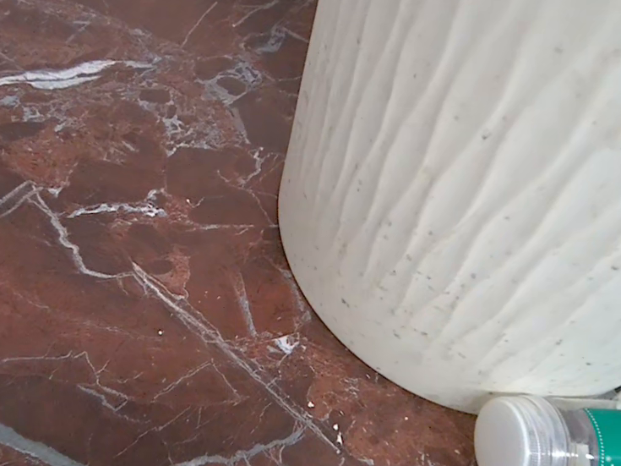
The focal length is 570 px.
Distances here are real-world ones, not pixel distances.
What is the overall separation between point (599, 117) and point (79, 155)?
27.0cm

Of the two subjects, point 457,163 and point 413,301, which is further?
point 413,301

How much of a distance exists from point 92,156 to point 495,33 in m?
0.244

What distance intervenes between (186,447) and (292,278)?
10.9cm

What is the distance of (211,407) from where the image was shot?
26.5 centimetres

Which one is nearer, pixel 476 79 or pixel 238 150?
pixel 476 79

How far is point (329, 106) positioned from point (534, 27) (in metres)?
0.097

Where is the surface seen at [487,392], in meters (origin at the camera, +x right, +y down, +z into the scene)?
(0.079, 0.071, 0.276)

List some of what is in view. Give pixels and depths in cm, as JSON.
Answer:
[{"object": "white cap", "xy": [514, 447], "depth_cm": 24.9}]

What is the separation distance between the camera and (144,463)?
0.788 ft

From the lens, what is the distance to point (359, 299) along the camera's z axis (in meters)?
0.273

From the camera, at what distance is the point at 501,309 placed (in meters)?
0.229

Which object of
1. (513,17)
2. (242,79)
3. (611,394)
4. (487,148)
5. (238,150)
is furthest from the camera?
(242,79)

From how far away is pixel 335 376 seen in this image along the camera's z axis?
0.293 meters

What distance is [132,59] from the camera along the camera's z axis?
1.290 ft

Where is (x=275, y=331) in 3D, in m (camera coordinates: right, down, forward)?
(-0.021, 0.049, 0.299)

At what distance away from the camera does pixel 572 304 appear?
21.6cm

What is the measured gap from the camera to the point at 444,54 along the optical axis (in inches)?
7.27
